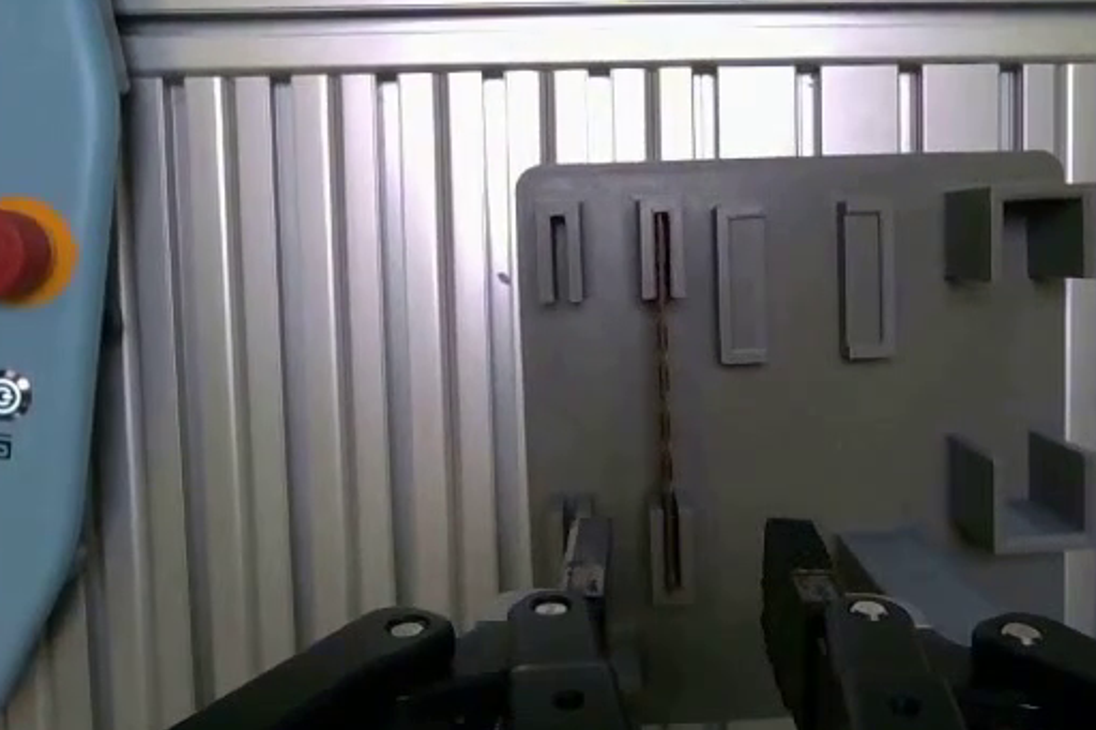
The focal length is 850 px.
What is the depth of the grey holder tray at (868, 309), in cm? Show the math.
Actual span ≈ 20.5 cm
Edges: (527, 446), (1060, 430)
Span in the image = √((1060 − 527)² + (446 − 430)²) = 533 px
Depth = focal length × actual span / span in the image = 850 × 20.5 / 533 = 32.7 cm
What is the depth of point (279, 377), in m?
0.320
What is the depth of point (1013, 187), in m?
0.282
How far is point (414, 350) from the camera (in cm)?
32.2
